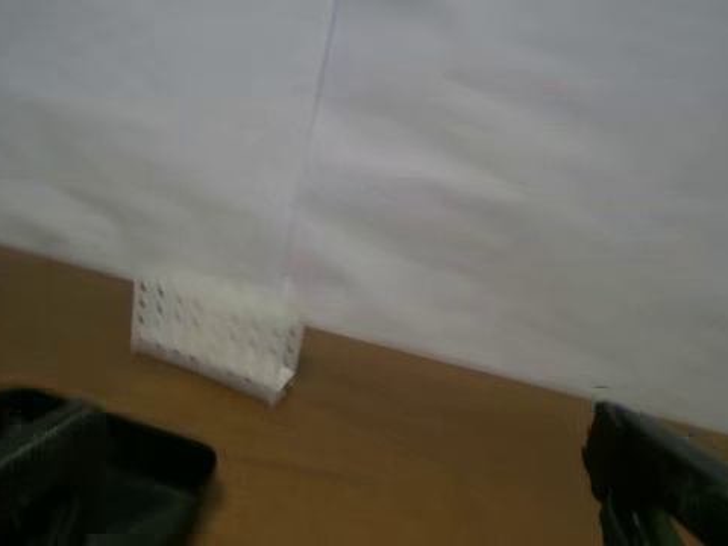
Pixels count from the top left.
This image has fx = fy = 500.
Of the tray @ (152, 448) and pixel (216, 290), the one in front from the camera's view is the tray @ (152, 448).
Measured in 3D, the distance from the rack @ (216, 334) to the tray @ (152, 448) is 15.2cm.
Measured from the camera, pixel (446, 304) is 65.3cm away.
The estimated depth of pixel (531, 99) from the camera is 56.9cm.
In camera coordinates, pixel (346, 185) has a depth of 62.7cm.
